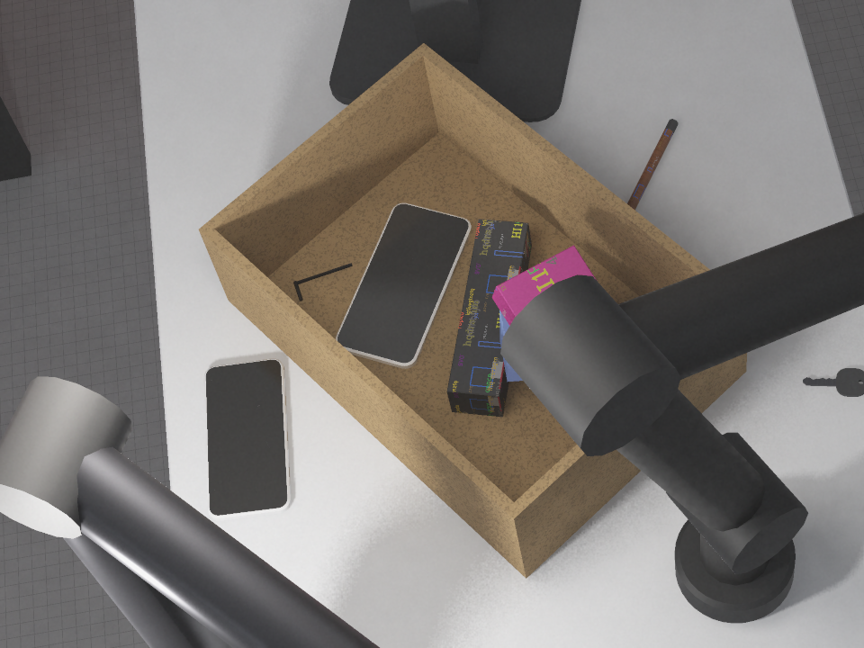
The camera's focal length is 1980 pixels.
Give the depth of the phone at (404, 285) relative to the camera. [cm] Answer: 173
quick q: the pen at (652, 163) under 90 cm from the cam? Answer: Nope
If I'm looking through this camera, how far away is the hex key at (317, 276)? [cm] Answer: 176
Is the surface at (859, 285) in excess of 200 cm from the lens? Answer: Nope
Which one is more distant from the lens: the surface at (69, 243) or the surface at (285, 305)? Answer: surface at (69, 243)
